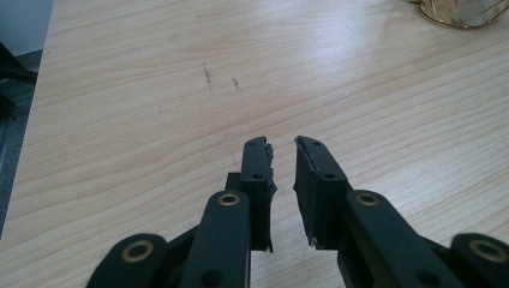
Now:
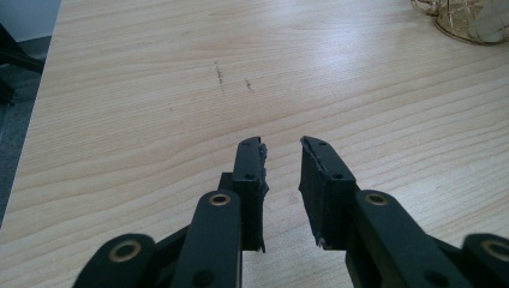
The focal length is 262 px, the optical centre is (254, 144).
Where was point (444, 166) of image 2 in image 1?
[429, 150]
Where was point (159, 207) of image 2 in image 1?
[152, 206]
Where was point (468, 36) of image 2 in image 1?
[451, 22]
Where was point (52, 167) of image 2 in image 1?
[48, 174]
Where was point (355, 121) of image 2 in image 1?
[341, 112]
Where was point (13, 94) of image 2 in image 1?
[14, 107]
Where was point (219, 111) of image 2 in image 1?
[207, 110]
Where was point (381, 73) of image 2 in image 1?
[366, 64]
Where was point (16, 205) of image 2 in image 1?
[15, 213]
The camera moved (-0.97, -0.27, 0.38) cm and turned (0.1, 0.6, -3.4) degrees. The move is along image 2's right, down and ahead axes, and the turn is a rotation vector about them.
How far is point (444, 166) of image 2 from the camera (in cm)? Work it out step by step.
Same point in image 1: (429, 150)
Lens distortion: small
Corrected for the turn = (429, 150) rotated by (-0.1, -0.6, 3.4) degrees = (424, 161)
Disparity in x = 424 - 444 = -20 px
Pixels from centre = 424 - 254 = 170 px
Depth = (focal length * move right - pixels from centre * move ahead) / disparity = (262 * (-0.97) - 170 * 0.38) / (-20) = (-254.14 - 64.6) / (-20) = -318.74 / (-20) = 15.9 cm
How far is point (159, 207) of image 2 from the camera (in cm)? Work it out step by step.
Same point in image 1: (152, 206)
Lens distortion: small
Corrected for the turn = (152, 206) rotated by (-0.1, -0.6, 3.4) degrees = (145, 200)
Disparity in x = 145 - 159 = -14 px
Pixels from centre = 145 - 254 = -109 px
Depth = (focal length * move right - pixels from centre * move ahead) / disparity = (262 * (-0.97) - (-109) * 0.38) / (-14) = (-254.14 - (-41.42)) / (-14) = -212.72 / (-14) = 15.2 cm
